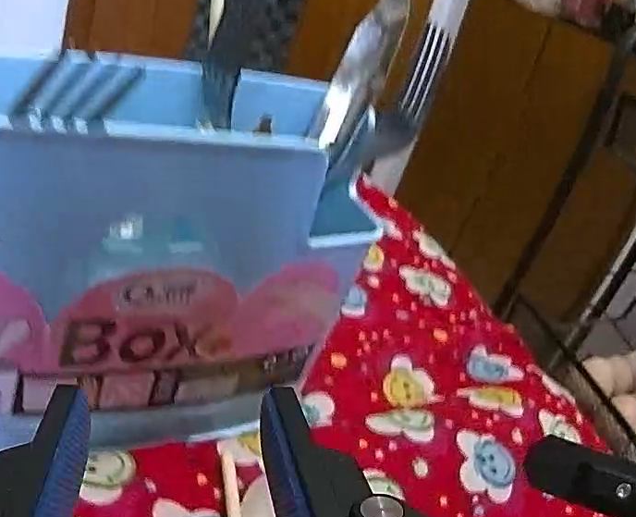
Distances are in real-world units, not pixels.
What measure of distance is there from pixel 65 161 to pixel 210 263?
0.191 feet

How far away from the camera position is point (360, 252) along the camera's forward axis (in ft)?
0.725

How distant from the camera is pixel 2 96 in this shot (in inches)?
6.73

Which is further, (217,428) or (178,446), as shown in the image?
(217,428)

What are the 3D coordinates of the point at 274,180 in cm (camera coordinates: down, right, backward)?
(-2.3, -1.3, -17.0)

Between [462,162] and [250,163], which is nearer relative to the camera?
[250,163]

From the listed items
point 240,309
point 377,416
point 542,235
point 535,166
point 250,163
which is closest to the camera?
point 250,163

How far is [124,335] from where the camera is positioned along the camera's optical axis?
0.578 ft

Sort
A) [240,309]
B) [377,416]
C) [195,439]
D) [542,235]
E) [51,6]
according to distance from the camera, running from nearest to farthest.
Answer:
[240,309] < [195,439] < [377,416] < [542,235] < [51,6]

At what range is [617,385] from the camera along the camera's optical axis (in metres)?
0.455

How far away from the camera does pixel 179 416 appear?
220mm

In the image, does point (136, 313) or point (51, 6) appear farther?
point (51, 6)

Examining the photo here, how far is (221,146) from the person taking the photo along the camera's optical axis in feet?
0.502

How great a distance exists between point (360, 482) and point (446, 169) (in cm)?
123.9

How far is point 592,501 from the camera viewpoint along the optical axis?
16.1 cm

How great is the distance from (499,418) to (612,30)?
3.036ft

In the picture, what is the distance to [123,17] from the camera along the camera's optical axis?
47.80 inches

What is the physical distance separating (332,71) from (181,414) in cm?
131.1

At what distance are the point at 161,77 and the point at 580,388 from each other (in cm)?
41.5

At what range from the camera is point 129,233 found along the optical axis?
155 mm

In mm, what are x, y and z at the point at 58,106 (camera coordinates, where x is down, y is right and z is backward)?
(-55, -91, -184)

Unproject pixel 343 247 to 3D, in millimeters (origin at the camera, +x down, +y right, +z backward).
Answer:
(-4, 9, -209)

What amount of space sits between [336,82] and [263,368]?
0.401 feet
